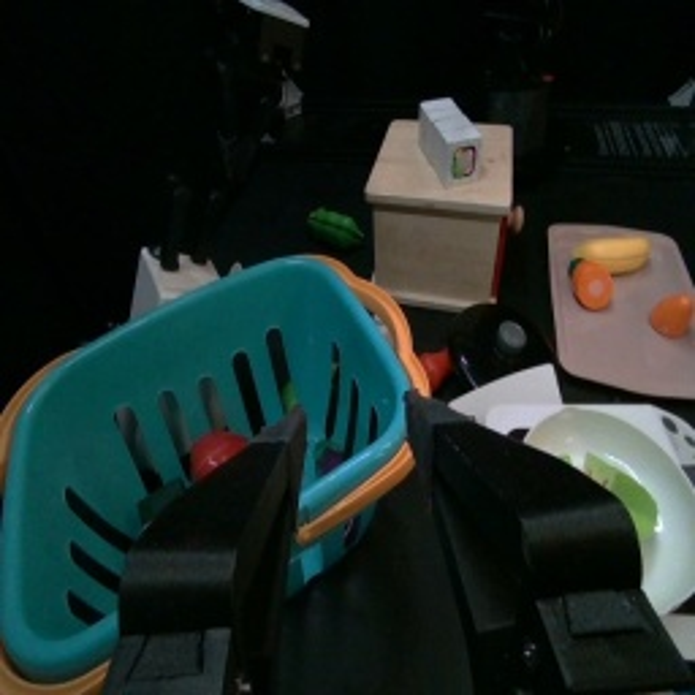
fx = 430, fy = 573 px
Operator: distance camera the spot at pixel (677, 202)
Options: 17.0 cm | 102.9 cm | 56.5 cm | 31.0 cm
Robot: 56.5 cm
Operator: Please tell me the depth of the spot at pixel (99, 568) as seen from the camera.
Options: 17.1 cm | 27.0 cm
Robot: 27.0 cm
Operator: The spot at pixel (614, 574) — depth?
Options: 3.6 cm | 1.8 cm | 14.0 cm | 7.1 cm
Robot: 7.1 cm
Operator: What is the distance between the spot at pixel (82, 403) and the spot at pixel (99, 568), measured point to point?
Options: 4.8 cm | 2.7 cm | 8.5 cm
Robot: 8.5 cm
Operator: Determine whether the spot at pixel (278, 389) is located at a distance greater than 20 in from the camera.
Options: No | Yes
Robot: No
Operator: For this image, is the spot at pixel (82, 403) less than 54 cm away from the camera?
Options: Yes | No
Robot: Yes
